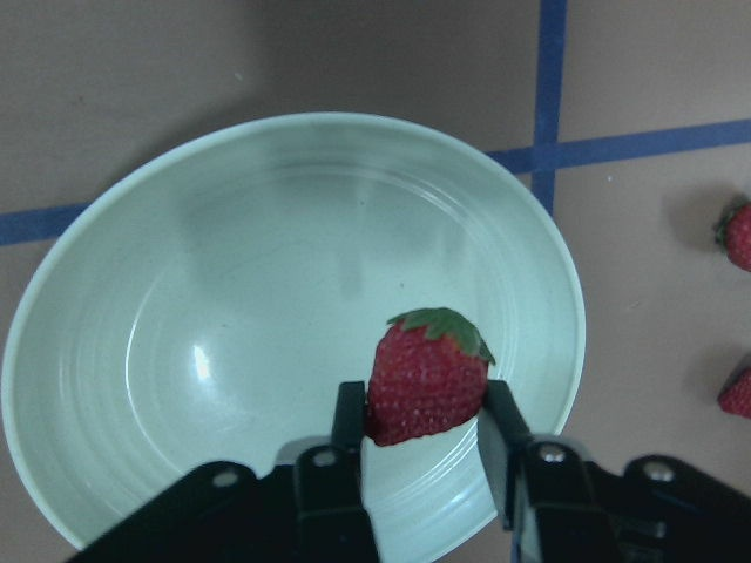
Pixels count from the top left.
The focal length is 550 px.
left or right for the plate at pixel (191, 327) left
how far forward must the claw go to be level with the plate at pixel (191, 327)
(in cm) 3.0cm
